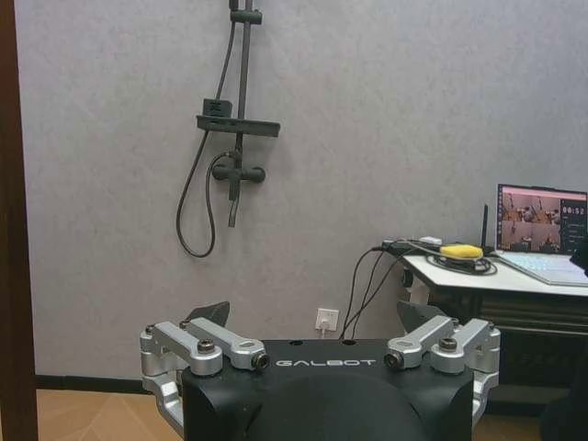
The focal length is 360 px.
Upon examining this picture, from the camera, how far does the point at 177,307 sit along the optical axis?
4.552 feet

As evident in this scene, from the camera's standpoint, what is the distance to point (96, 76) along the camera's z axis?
4.048 feet

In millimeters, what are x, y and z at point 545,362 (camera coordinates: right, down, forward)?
(984, 541, 1403)

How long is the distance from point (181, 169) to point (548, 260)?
4.105 ft

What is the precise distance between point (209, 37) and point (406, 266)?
3.276 ft

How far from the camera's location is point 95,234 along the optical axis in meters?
1.329

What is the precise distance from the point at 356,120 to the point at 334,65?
20.2 cm

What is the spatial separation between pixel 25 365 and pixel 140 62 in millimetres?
1018

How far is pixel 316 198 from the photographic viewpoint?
1330 mm

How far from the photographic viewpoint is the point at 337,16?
1.219 m

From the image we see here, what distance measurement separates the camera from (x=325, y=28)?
1224 mm

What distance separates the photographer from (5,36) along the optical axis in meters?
0.500

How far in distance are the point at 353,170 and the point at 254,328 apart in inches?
28.19

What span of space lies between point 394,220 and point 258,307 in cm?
61.6

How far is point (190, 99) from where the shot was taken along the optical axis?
1256mm

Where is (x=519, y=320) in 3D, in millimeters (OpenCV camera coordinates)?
(584, 248, 930)

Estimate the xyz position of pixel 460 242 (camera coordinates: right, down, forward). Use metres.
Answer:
(0.633, 0.066, 1.376)

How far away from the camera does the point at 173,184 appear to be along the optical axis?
4.280ft
